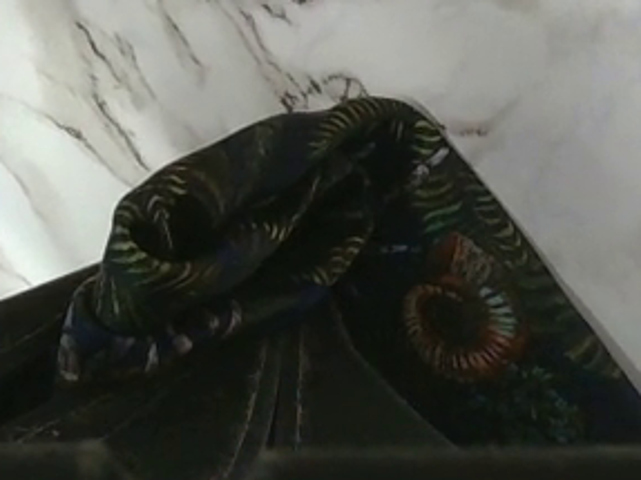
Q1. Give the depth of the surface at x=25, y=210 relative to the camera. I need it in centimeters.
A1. 19 centimeters

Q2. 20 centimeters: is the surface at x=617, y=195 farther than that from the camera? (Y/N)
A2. N

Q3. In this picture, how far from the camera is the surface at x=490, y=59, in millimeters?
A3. 121 millimeters

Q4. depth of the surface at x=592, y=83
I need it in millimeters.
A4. 115 millimeters

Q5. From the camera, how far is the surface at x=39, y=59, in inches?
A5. 7 inches

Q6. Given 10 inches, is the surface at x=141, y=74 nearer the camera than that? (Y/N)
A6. Y

